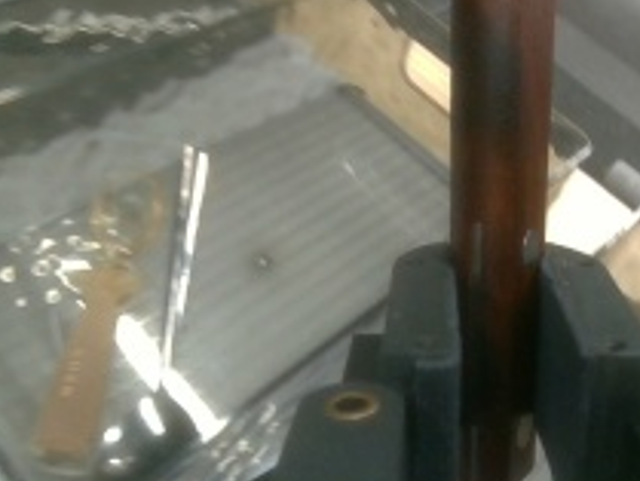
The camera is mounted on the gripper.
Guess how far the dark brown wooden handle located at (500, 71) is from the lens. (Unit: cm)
8.1 centimeters

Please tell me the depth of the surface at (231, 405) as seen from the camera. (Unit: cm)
27.9 centimeters

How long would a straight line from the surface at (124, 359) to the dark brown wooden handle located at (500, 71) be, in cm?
23.9 centimeters

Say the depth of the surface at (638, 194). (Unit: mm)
1355 millimeters

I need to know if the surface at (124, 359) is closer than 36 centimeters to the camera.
yes

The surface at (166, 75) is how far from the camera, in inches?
12.2 inches

